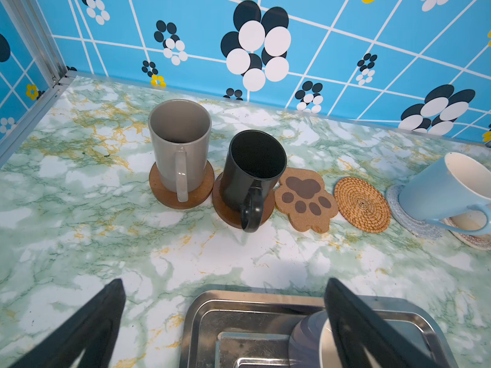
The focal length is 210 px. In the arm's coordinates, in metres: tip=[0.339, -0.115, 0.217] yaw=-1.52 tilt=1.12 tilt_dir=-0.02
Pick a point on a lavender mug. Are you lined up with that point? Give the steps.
Lavender mug: pixel (307, 334)
Spot straight below the gripper: (195, 320)
Gap right in the picture ≈ 0.116 m
Gap up in the picture ≈ -0.014 m
Picture right, in the arm's axes = (cos(yaw), sin(yaw)) = (cos(-1.52), sin(-1.52)) = (0.051, -0.999)
Picture up, in the arm's axes = (-sin(yaw), cos(yaw)) = (0.999, 0.051)
Move = gap right * picture right + gap up * picture up = 0.116 * (0.051, -0.999) + (-0.014) * (0.999, 0.051) = (-0.008, -0.117) m
Goal = tip + move = (0.339, -0.115) + (-0.008, -0.117) = (0.331, -0.232) m
Distance to move = sqrt((-0.008)^2 + (-0.117)^2) = 0.117 m
Lined up (within 0.02 m)? 0.117 >= 0.02, so no
